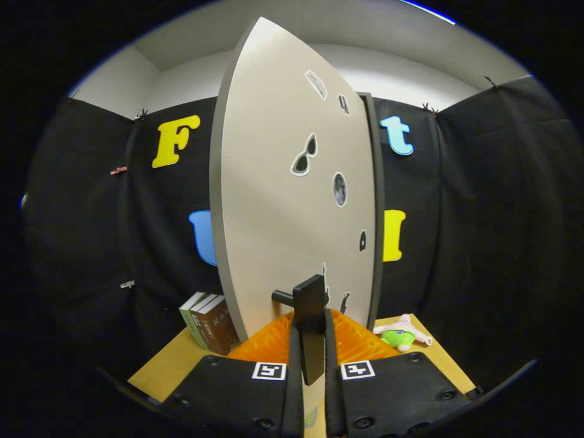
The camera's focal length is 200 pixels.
Depth to pixel (415, 291), please. A rough figure will do. Tell me briefly.
About 90 cm.
What's the z-distance of pixel (400, 196) from the camera? A rough figure will do. Answer in a sentence.
Its depth is about 87 cm.
How far into the scene is pixel (436, 141), counting from the camera? A rough figure will do. Tell me briefly.
80 cm or so.
Guess how far pixel (166, 307) is from the lens. A rough figure will do. Tell me briefly.
Approximately 85 cm.
Can you tell if pixel (410, 152) is more than 40 cm away from the camera?
yes
Depth reading at pixel (440, 223)? A rough figure will do. Answer in a sentence.
Its depth is about 86 cm.
what depth is pixel (219, 340) at
A rough figure will do. Tell me briefly.
Maybe 54 cm.
